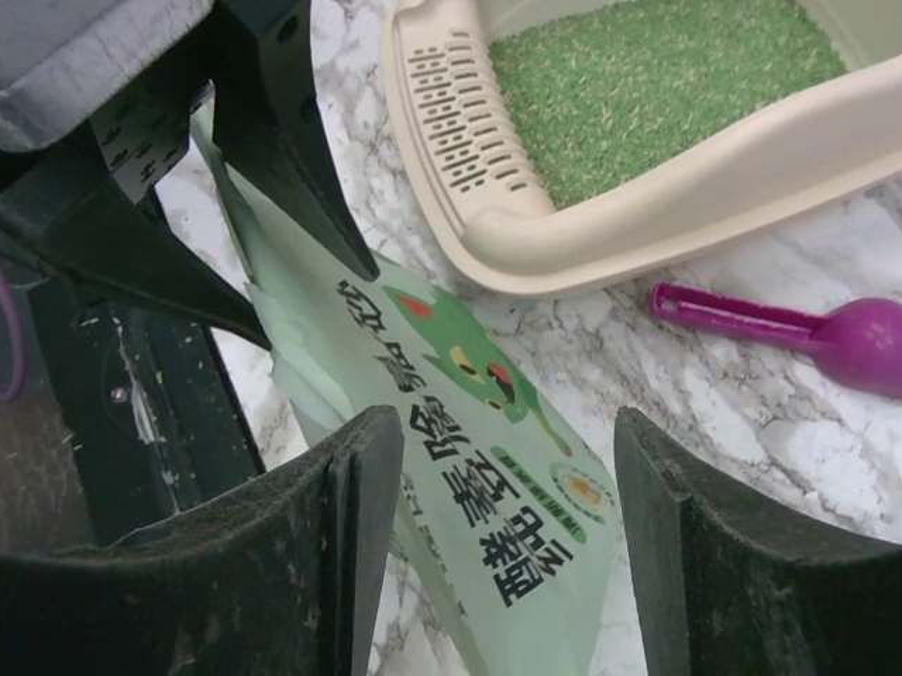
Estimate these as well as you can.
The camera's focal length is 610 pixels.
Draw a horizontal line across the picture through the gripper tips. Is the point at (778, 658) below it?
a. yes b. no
a

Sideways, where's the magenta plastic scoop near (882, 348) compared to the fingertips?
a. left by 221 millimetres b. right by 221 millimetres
b

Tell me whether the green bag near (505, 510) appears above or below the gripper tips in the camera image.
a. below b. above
a

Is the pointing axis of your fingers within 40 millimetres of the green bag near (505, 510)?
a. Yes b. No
b

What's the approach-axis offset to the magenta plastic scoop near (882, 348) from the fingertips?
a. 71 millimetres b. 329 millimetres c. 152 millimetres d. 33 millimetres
c

